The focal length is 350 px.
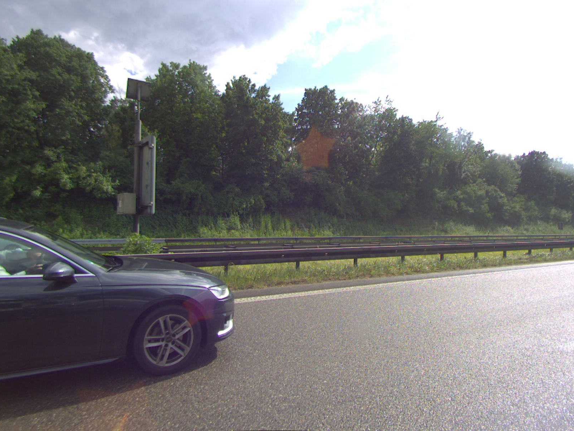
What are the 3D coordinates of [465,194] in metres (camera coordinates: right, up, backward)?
(29.62, 3.39, -59.71)

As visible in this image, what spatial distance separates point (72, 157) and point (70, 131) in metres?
3.45

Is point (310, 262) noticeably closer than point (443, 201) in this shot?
Yes

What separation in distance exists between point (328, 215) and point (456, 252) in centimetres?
2889

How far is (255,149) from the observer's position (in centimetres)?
3958

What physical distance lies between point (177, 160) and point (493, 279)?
36.0 meters

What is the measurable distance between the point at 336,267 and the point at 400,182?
4507 cm

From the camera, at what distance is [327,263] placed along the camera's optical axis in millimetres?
9488

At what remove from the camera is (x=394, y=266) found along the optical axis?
10.1 metres

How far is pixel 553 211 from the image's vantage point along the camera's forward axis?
2970 inches

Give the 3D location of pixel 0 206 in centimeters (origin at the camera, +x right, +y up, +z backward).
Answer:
(-2189, 64, -2620)

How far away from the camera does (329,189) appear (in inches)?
1795

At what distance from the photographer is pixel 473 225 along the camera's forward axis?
186ft

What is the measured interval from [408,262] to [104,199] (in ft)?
93.6

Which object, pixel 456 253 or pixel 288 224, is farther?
pixel 288 224

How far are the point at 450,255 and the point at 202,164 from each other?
2990 cm

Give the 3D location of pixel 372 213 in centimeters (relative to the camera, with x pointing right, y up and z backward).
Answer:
(1147, 19, -4775)

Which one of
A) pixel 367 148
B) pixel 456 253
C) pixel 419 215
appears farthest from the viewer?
pixel 419 215

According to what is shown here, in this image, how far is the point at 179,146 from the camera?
3753 centimetres

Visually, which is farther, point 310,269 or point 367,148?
point 367,148

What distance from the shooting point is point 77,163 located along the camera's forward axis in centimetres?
2802

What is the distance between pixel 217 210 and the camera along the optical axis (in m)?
36.2

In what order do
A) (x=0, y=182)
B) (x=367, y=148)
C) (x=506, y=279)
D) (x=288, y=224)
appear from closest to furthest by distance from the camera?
(x=506, y=279) → (x=0, y=182) → (x=288, y=224) → (x=367, y=148)
